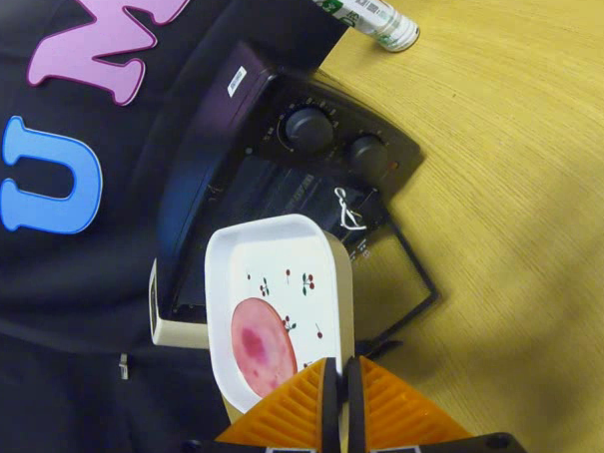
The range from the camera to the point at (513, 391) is 17.3 centimeters.
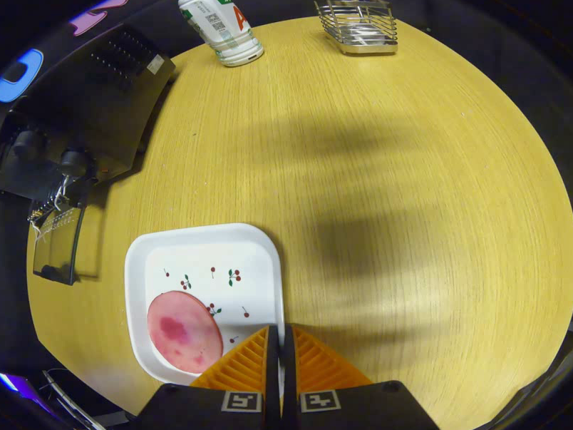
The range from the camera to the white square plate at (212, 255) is 16.8 centimeters.
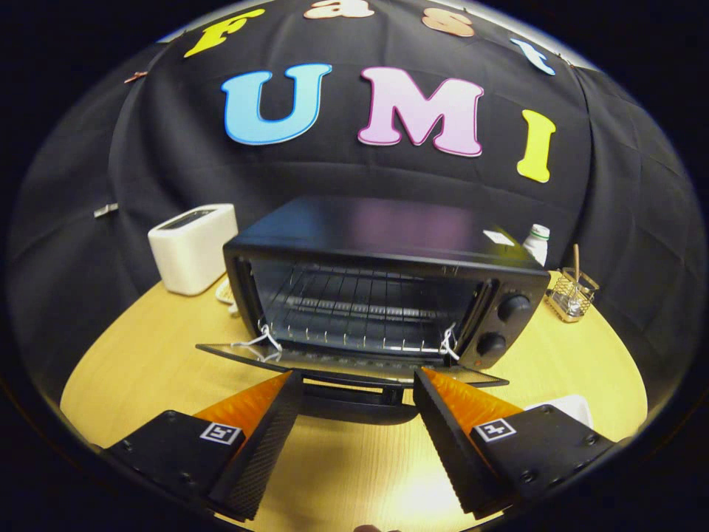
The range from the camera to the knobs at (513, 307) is 20.0 centimeters.
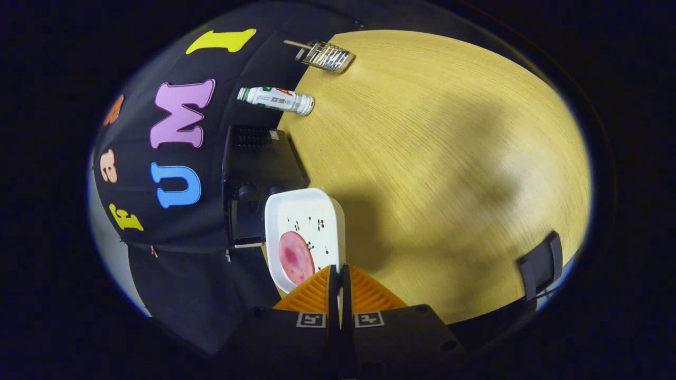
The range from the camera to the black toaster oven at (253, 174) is 30.3 centimeters.
